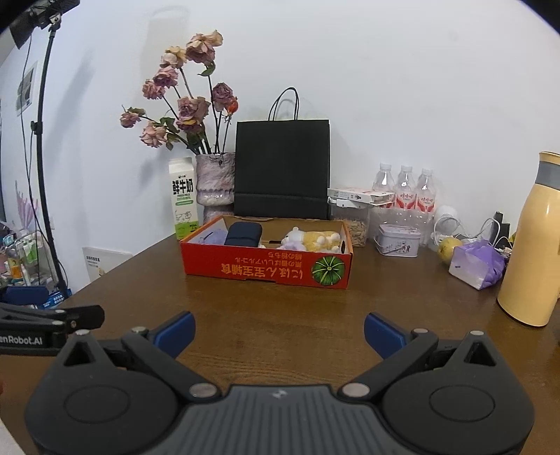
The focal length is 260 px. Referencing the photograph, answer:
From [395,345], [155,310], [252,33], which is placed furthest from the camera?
[252,33]

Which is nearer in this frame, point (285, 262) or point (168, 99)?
point (285, 262)

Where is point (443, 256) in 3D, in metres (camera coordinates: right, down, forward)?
(0.398, 0.009, 0.545)

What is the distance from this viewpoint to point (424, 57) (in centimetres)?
50.9

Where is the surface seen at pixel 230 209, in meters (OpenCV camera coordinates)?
(-0.144, -0.123, 0.727)

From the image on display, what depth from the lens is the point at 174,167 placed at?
26.02 inches

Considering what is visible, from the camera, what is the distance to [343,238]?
58.4 centimetres

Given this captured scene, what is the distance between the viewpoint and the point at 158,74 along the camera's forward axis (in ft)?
1.508

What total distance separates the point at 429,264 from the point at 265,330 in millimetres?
453

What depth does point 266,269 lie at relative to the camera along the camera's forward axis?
47.2cm

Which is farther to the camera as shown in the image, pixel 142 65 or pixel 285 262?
pixel 142 65

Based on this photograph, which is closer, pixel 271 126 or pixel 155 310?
pixel 155 310

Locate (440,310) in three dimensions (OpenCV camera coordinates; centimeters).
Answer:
(27.8, 10.1, 38.4)

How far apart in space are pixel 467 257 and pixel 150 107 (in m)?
1.084

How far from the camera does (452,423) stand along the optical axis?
38 mm

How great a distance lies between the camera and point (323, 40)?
567mm

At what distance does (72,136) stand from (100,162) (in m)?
0.305

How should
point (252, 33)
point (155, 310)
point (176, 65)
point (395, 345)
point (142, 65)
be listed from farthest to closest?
point (142, 65), point (252, 33), point (176, 65), point (155, 310), point (395, 345)

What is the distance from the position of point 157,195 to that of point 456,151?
1020 millimetres

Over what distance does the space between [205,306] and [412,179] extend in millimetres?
623

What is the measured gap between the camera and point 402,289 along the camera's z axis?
0.460 m

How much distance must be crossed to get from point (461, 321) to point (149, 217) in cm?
103.3

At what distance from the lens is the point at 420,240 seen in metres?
0.672
